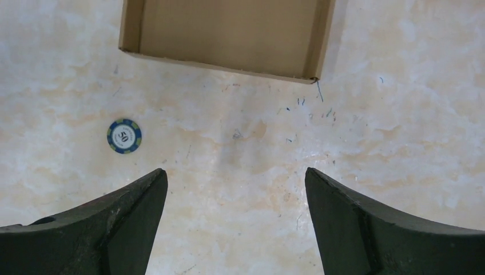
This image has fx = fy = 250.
Question: To drop the round poker chip at (123, 130) out of the shot soonest, which way should the camera pan, right or left?
a) right
b) left
Answer: a) right

Question: Suppose the round poker chip at (123, 130) gets nudged to the left in the picture; would it end up more centred?
a) no
b) yes
Answer: a) no

